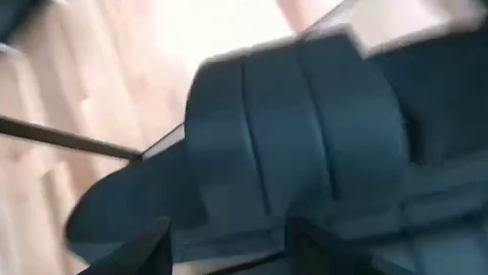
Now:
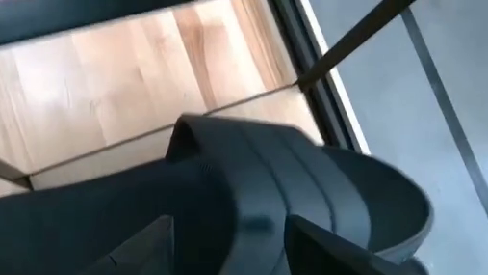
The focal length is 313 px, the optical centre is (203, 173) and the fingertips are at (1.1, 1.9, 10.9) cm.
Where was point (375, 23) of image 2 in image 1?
out of view
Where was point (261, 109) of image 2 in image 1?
[351, 9]
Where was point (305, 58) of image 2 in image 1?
out of view
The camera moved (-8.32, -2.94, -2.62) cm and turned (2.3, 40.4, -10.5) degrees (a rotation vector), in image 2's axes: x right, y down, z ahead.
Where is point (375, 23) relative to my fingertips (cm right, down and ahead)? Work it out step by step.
In image 1: out of view, so can't triangulate
Depth by eye ≈ 17.2 cm
Right of the camera ≈ 9.6 cm
Down from the camera ≈ -8.4 cm
Offset = (right, down, depth) − fingertips = (9.6, -8.4, 17.2) − (1.1, 1.9, 10.9) = (8.5, -10.3, 6.3) cm
Between the fingers? no
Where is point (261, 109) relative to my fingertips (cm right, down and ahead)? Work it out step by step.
In image 1: (351, 9)
Lens distortion: small
Without the rotation = (351, 9) rotated by (-2.3, -40.4, 10.5) degrees = (143, 45)
Disparity in x = 143 − 261 = -118 px
Pixels from centre = 143 − 203 = -60 px
Depth = (focal length × move right − pixels from centre × move ahead) / disparity = (313 × (-8.32) − (-60) × (-2.62)) / (-118) = (-2604.16 − 157.2) / (-118) = -2761.36 / (-118) = 23.4 cm
Right of the camera = (x − centre x) × depth / focal length = (261 − 203) × 23.4 / 313 = 4.3 cm
Down from the camera = (y − centre y) × depth / focal length = (109 − 173) × 23.4 / 313 = -4.8 cm
Offset = (right, down, depth) − fingertips = (4.3, -4.8, 23.4) − (1.1, 1.9, 10.9) = (3.2, -6.7, 12.5) cm
Between the fingers? no
